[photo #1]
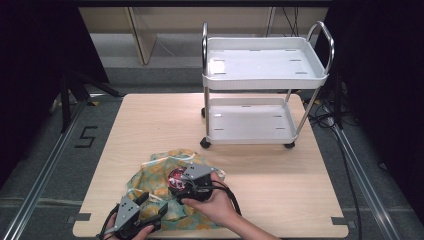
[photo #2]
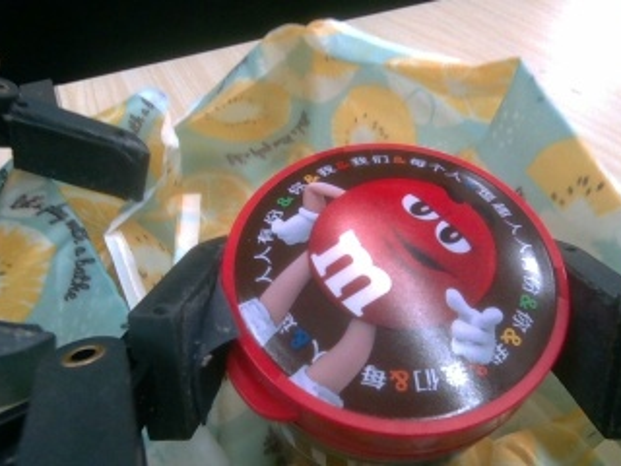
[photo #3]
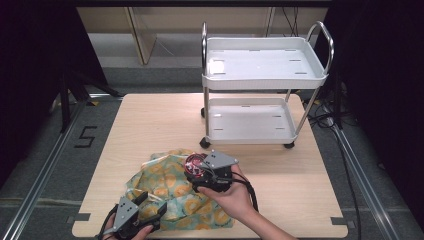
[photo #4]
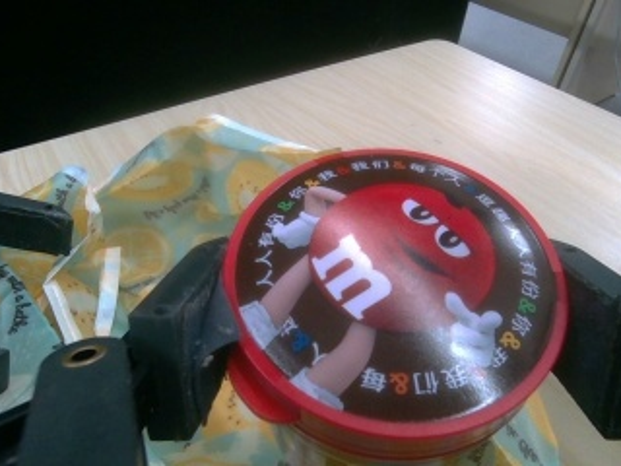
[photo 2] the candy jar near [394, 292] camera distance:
6.8 cm
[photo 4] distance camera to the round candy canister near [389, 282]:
7.8 cm
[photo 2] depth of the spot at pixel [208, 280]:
7.0 cm
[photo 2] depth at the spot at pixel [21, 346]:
8.6 cm
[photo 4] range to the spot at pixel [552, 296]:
7.5 cm
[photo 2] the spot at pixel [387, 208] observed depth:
7.6 cm
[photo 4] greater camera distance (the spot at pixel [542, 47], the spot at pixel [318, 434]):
the spot at pixel [542, 47]
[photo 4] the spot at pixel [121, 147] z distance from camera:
36.5 cm
